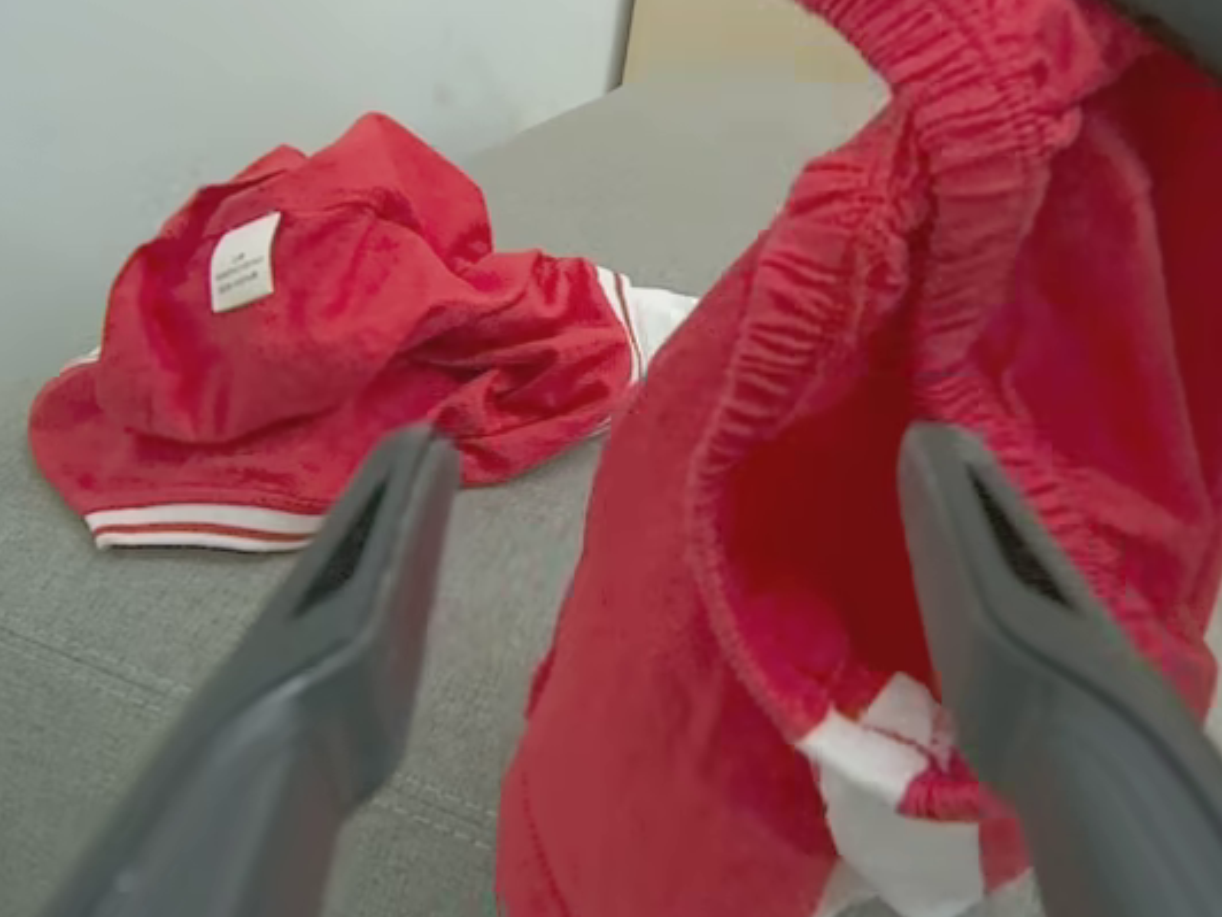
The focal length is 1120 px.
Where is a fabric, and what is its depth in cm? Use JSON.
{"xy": [327, 318], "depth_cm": 36.6}
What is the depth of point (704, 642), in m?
0.196
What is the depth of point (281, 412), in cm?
37.4
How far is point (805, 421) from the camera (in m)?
0.186
